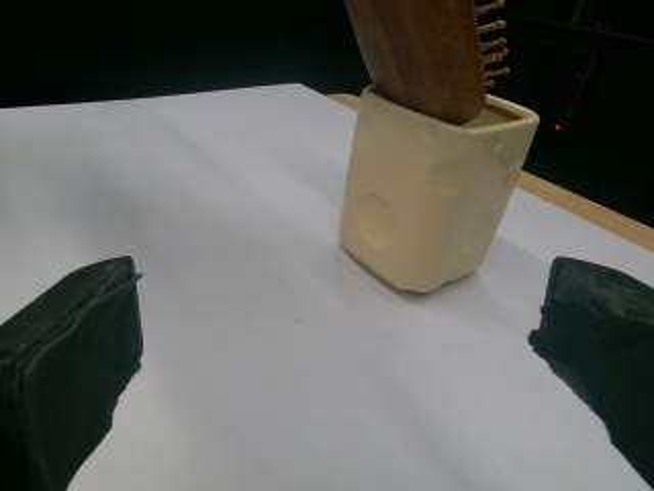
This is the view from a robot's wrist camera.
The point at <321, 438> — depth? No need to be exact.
19 cm
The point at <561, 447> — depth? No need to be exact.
21 cm
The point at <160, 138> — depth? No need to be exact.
43 cm
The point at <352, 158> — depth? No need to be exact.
28 cm
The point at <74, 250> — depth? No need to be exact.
28 cm
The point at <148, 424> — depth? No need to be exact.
19 cm
